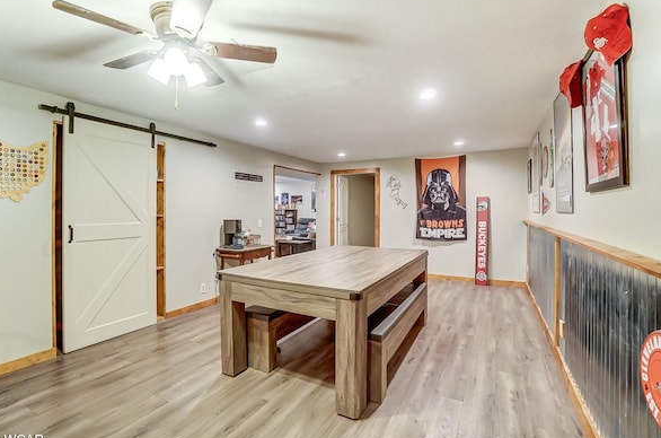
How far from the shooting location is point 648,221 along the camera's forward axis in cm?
127

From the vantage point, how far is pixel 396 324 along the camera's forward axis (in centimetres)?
233

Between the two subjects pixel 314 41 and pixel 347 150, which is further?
pixel 347 150

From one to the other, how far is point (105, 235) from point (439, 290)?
4501 millimetres

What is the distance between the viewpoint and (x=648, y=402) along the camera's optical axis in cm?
103

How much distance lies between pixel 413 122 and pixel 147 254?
132 inches

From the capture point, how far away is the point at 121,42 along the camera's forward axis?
189cm

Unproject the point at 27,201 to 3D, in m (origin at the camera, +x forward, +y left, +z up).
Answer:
(2.53, 2.54, 0.14)

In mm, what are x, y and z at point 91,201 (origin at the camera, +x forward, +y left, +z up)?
(2951, 2312, 167)

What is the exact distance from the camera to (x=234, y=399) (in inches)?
81.4

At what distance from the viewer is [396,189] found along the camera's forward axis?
6.11m

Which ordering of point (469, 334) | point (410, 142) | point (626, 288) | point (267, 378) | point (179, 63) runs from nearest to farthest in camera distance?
point (626, 288)
point (179, 63)
point (267, 378)
point (469, 334)
point (410, 142)

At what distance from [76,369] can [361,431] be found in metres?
2.34

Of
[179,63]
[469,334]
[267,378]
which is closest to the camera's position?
[179,63]

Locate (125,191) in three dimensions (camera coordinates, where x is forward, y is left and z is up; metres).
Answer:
(3.22, 2.16, 0.29)

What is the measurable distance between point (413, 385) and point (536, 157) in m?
3.41

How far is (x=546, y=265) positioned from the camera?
3241 mm

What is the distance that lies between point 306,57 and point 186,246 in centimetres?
283

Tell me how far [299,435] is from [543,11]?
2.60 meters

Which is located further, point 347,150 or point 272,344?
point 347,150

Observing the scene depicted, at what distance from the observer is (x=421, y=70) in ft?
7.55

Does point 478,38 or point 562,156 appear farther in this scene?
point 562,156

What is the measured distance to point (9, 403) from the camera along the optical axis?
78.3 inches
